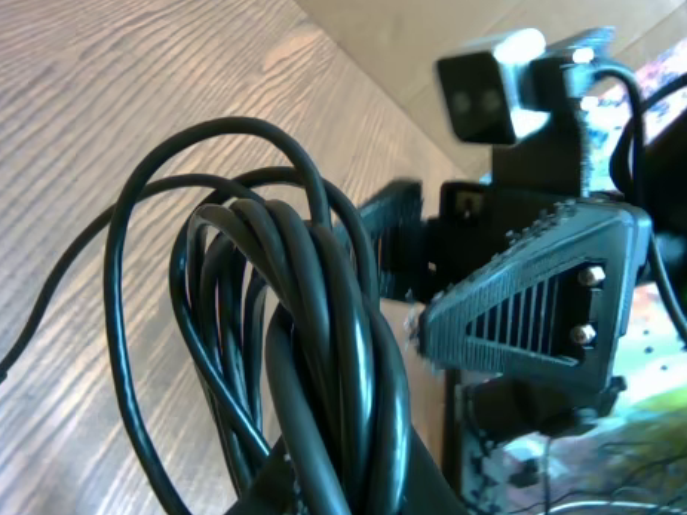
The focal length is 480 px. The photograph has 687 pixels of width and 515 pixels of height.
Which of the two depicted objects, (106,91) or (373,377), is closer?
(373,377)

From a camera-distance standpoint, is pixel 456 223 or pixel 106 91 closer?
pixel 456 223

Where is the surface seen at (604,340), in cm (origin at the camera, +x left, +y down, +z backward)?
(-8.7, 2.8, -15.7)

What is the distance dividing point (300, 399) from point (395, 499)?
0.065 feet

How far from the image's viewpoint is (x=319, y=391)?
0.249 feet

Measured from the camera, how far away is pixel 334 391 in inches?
2.95

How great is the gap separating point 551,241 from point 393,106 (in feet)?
2.50

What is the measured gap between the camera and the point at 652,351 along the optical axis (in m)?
0.39

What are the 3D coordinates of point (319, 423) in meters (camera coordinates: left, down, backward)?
(0.004, 0.026, -0.074)

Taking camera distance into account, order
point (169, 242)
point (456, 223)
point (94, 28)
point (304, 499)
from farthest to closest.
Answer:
point (94, 28)
point (169, 242)
point (456, 223)
point (304, 499)

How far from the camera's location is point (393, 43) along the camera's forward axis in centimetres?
81.0

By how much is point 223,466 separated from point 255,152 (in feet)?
1.05

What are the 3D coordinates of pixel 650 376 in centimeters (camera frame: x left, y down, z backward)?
(-25.9, 10.0, -39.3)

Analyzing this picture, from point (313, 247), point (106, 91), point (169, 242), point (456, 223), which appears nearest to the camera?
point (313, 247)

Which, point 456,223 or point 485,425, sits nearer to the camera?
point 456,223

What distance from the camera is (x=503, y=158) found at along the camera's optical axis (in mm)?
209

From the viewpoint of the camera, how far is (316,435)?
68 mm

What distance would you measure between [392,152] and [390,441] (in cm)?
71.7

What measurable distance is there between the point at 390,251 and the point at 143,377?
0.631ft

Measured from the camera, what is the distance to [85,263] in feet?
1.09

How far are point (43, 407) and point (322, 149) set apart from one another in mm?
436

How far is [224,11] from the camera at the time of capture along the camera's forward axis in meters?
0.62

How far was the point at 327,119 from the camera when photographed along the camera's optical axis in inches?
26.23
